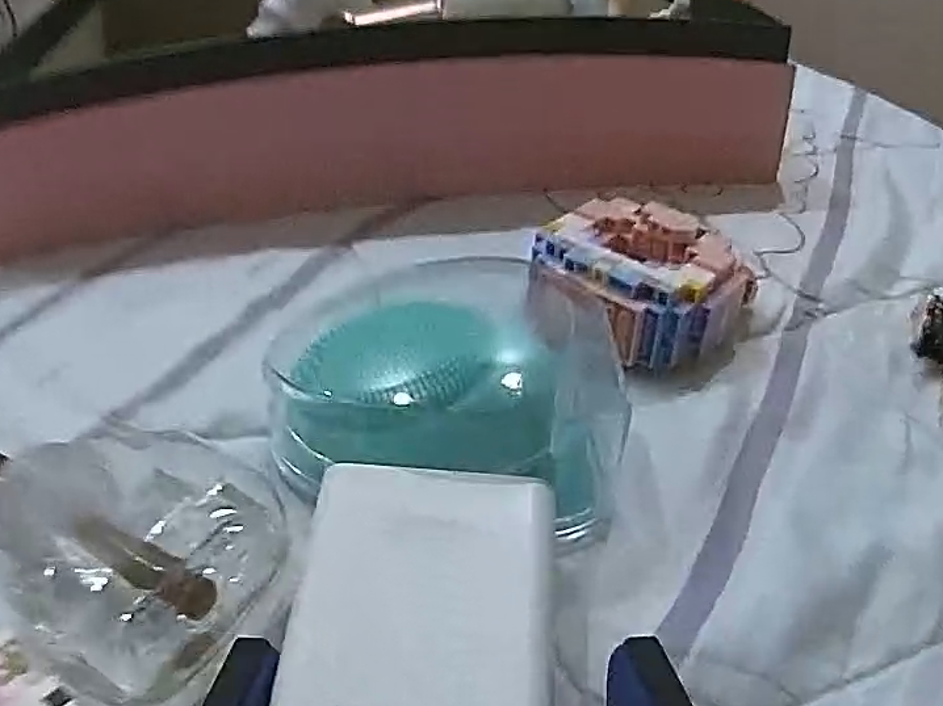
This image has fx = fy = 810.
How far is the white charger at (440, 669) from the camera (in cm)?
11.1
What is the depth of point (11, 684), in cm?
10.4
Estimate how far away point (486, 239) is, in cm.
22.8
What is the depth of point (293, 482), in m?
0.16
